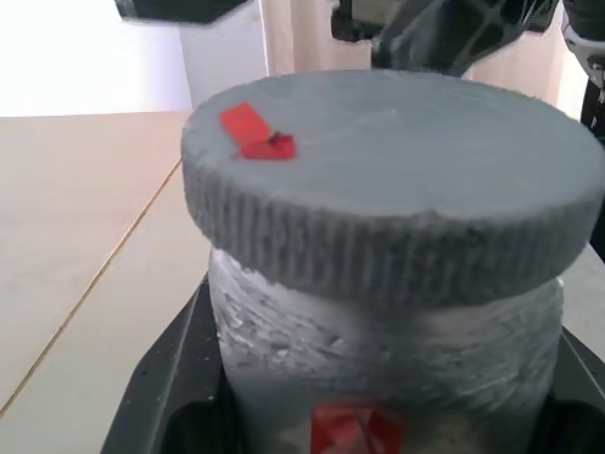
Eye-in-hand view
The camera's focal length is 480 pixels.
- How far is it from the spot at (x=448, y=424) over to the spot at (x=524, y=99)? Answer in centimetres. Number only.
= 4.5
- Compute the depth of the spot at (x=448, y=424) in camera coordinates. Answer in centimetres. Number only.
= 5.6
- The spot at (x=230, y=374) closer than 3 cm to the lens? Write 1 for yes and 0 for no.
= 0
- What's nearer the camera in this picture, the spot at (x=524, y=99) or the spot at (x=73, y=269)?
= spot at (x=524, y=99)
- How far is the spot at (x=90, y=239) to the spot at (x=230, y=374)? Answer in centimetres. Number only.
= 41.5
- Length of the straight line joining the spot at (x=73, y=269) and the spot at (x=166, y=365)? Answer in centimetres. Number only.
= 37.3
